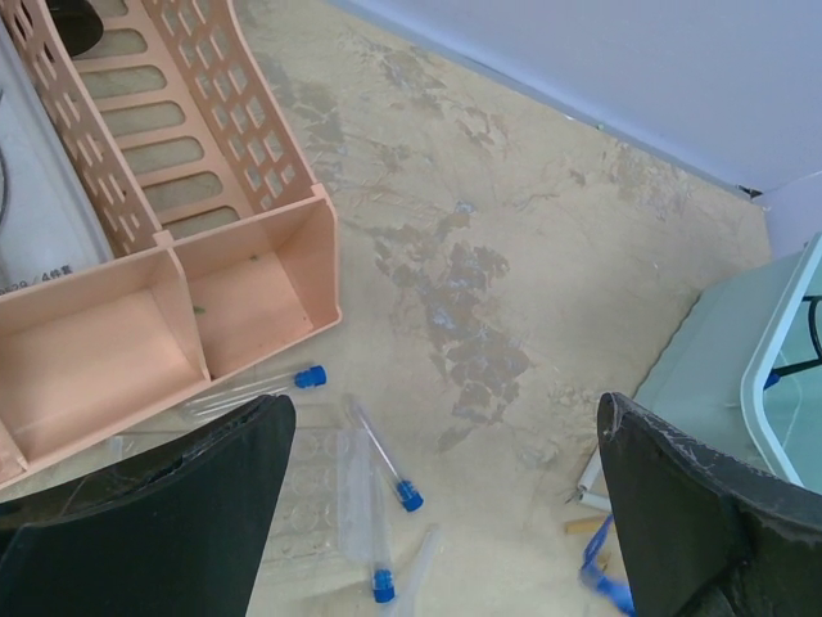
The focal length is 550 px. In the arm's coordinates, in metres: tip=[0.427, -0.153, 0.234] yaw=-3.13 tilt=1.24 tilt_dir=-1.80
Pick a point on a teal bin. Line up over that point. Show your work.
Teal bin: at (716, 373)
Where the gripper would land: (235, 458)
Gap right in the picture ≈ 0.340 m
Gap up in the picture ≈ 0.078 m
Picture right, in the arm's axes = (cos(yaw), sin(yaw)) = (cos(-3.13), sin(-3.13)) = (-1.000, -0.012)
Picture up, in the arm's axes = (-sin(yaw), cos(yaw)) = (0.012, -1.000)
Move = gap right × picture right + gap up × picture up = 0.340 × (-1.000, -0.012) + 0.078 × (0.012, -1.000) = (-0.339, -0.082) m
New position = tip + move = (0.427, -0.153) + (-0.339, -0.082) = (0.088, -0.235) m
Distance to move = √((-0.339)² + (-0.082)²) = 0.349 m
Lined up before moving (within 0.02 m)? 0.349 ≥ 0.02, so no
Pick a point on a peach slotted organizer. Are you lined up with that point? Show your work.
Peach slotted organizer: at (253, 277)
Where the gripper would land: (235, 458)
Gap right in the picture ≈ -0.006 m, after correcting for the viewing angle (in raw pixels, the point is right of the landing spot)
Gap up in the picture ≈ 0.109 m
Picture right, in the arm's axes = (cos(yaw), sin(yaw)) = (cos(-3.13), sin(-3.13)) = (-1.000, -0.012)
Picture up, in the arm's axes = (-sin(yaw), cos(yaw)) = (0.012, -1.000)
Move = gap right × picture right + gap up × picture up = -0.006 × (-1.000, -0.012) + 0.109 × (0.012, -1.000) = (0.007, -0.109) m
New position = tip + move = (0.427, -0.153) + (0.007, -0.109) = (0.434, -0.262) m
Distance to move = √(0.007² + (-0.109)²) = 0.109 m
Lined up (within 0.02 m)? 0.109 ≥ 0.02, so no
